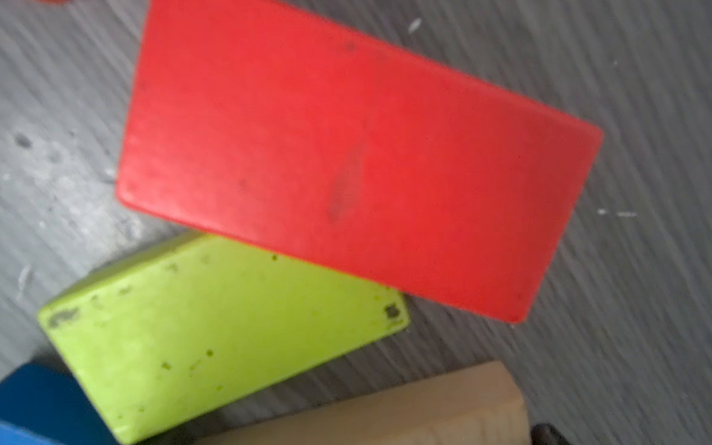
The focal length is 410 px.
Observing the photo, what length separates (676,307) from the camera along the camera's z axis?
3.54 inches

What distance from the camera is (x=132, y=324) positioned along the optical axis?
74 mm

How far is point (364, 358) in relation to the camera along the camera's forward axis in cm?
9.3

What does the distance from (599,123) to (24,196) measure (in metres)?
0.115

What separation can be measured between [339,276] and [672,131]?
0.074m

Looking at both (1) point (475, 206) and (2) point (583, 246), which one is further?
(2) point (583, 246)

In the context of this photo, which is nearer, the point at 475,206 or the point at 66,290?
the point at 475,206

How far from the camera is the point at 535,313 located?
0.090 m

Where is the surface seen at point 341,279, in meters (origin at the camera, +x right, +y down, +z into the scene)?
(-0.002, 0.009, 0.070)

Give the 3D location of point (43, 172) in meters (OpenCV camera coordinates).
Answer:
(-0.060, -0.009, 0.082)

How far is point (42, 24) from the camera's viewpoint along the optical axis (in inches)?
2.94

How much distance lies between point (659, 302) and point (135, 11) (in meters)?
0.122

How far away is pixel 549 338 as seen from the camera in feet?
0.302

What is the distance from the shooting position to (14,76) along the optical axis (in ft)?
0.253

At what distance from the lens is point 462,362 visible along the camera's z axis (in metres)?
0.093

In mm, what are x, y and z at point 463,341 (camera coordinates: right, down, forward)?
(25, 25, 92)

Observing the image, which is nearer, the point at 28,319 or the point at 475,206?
the point at 475,206

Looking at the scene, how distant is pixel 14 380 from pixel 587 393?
0.125 metres

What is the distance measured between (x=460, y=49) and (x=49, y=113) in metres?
0.078

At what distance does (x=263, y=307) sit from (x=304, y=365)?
13 millimetres

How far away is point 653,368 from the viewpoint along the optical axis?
0.094m
